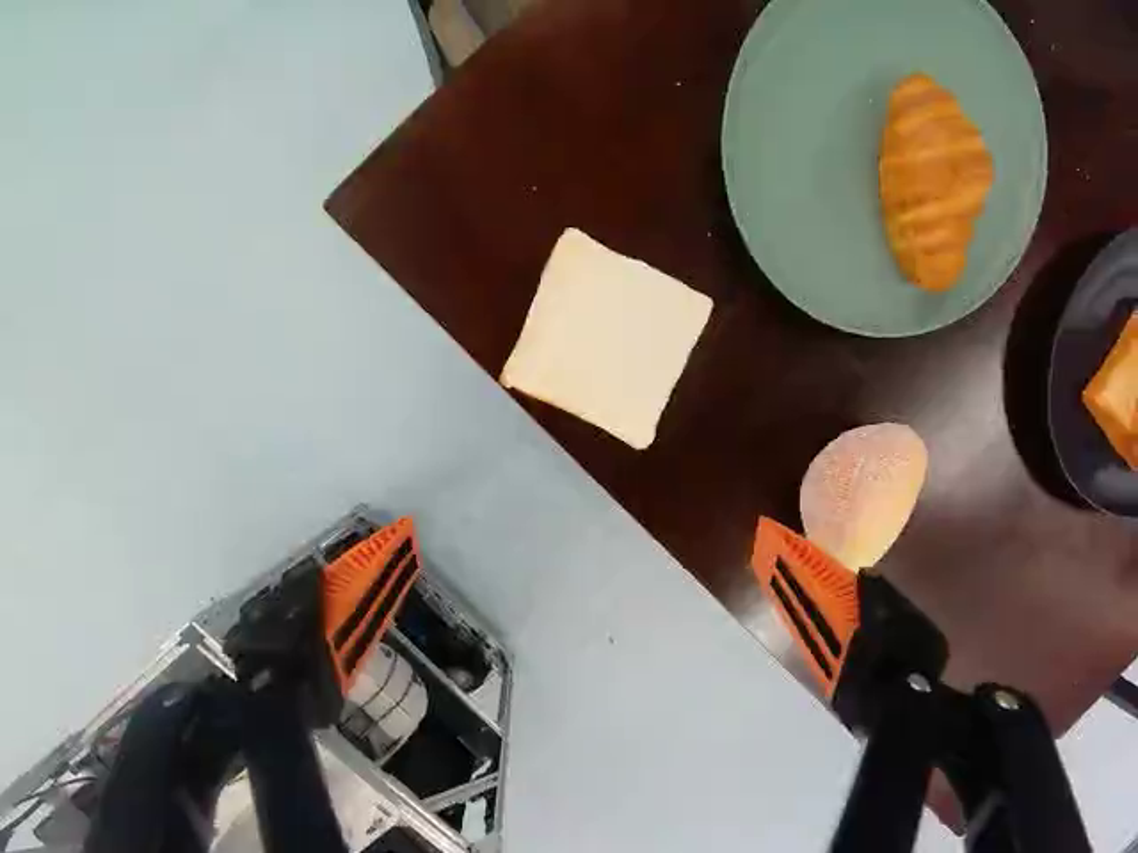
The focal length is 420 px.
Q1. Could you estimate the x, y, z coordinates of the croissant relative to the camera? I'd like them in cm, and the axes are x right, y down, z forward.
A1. [22.6, -16.3, 26.8]

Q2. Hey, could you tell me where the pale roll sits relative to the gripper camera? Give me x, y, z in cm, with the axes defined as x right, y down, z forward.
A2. [18.4, 3.5, 27.8]

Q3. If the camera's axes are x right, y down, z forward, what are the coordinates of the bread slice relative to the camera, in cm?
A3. [1.6, -6.9, 28.1]

